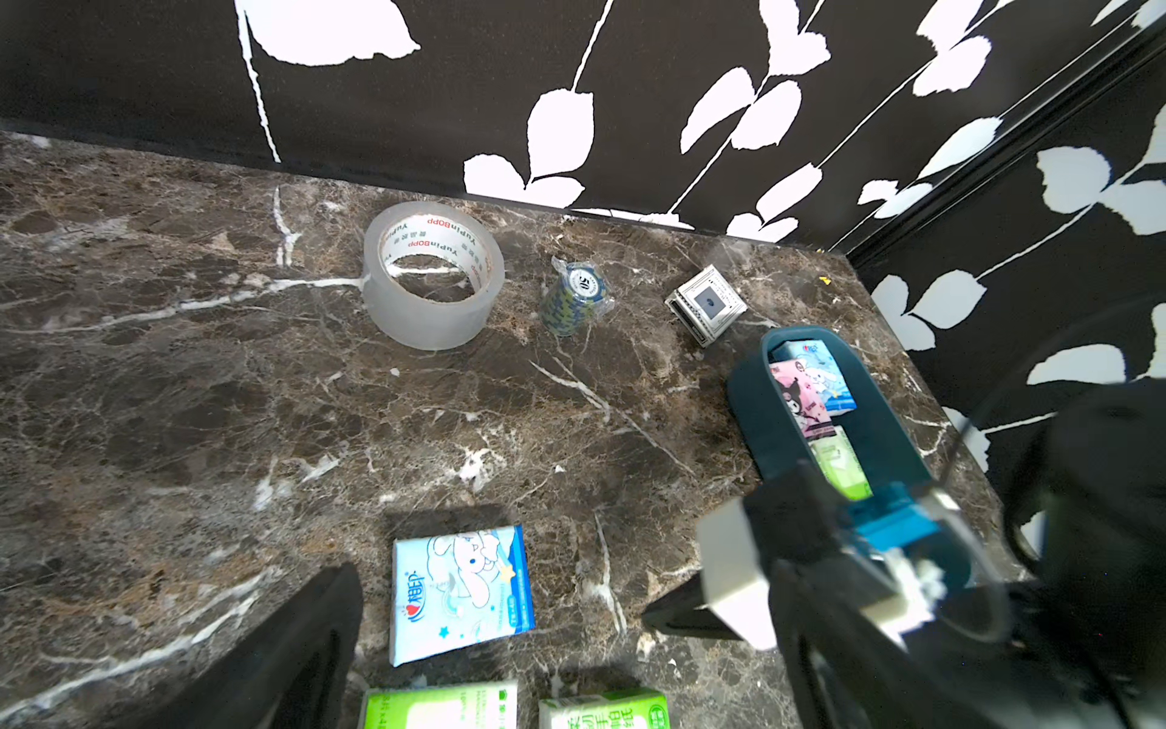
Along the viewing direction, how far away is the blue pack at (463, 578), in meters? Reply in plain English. The depth of the blue pack at (463, 578) is 0.224m.
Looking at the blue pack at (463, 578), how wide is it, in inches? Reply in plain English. The real-world width of the blue pack at (463, 578) is close to 2.8in.
